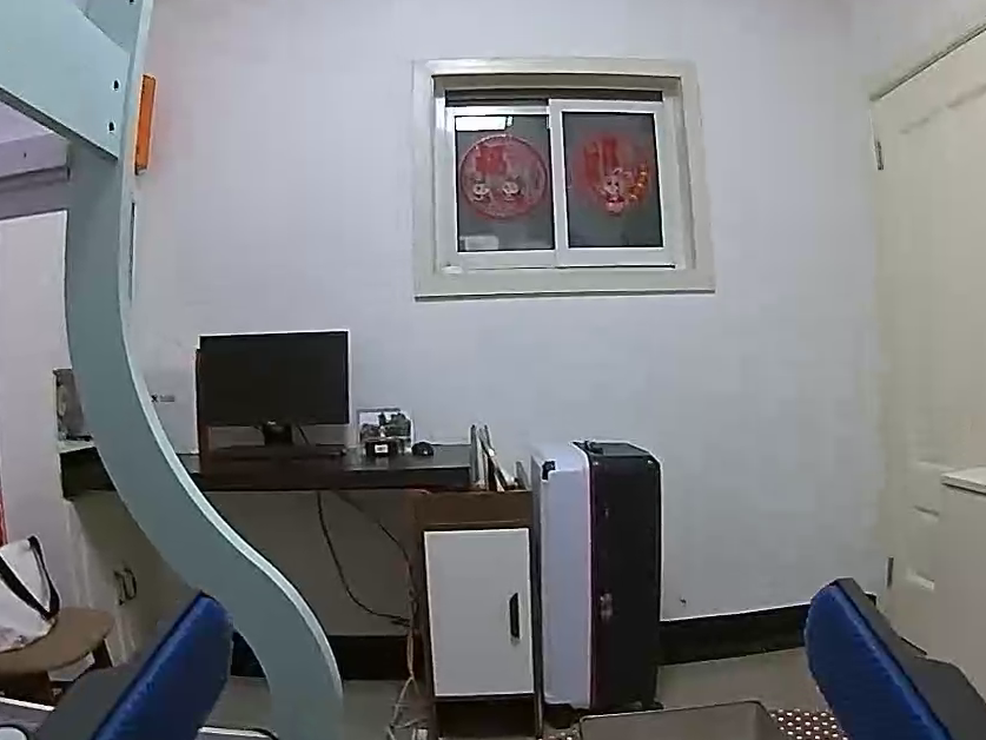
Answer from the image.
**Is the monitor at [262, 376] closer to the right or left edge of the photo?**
Left

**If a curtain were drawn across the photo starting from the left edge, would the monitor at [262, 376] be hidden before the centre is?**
Yes

